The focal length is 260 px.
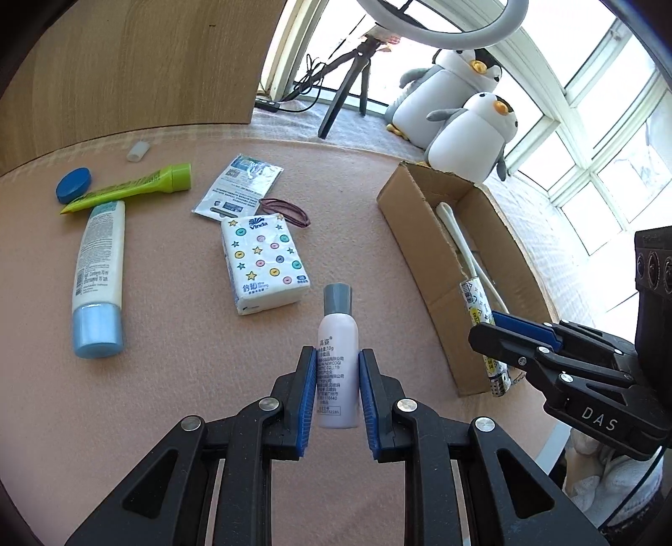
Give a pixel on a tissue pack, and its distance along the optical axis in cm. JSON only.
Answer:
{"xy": [263, 265], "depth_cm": 18.0}

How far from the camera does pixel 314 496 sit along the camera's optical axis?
137 millimetres

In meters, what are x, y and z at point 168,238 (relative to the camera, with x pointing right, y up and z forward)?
(-0.147, 0.041, 0.187)

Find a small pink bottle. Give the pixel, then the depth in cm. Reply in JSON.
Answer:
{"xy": [337, 336], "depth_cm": 11.7}

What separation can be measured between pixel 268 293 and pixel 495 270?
32.0 centimetres

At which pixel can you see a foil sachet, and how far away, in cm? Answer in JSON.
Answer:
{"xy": [240, 185], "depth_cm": 23.4}

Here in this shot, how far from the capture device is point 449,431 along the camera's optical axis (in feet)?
0.222

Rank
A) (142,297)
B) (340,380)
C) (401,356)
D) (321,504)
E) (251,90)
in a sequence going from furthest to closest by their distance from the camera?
(251,90), (401,356), (142,297), (321,504), (340,380)

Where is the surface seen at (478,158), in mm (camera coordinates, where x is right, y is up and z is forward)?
(241, 217, 355)

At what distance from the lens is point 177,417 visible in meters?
0.132

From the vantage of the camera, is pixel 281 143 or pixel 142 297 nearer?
pixel 142 297

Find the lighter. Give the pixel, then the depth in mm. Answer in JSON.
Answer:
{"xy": [477, 303], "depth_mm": 150}

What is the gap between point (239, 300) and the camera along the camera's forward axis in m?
0.167

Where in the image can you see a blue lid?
(74, 185)

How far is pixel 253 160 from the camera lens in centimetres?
26.5

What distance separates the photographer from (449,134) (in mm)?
357

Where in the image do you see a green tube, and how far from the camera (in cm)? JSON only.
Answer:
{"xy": [135, 187], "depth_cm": 17.1}

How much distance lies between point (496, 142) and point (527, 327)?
0.367 metres

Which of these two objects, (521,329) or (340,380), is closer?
(340,380)

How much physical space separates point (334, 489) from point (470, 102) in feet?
1.806

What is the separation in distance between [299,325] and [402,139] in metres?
0.476

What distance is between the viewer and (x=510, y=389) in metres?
0.252

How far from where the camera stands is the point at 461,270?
0.207 meters
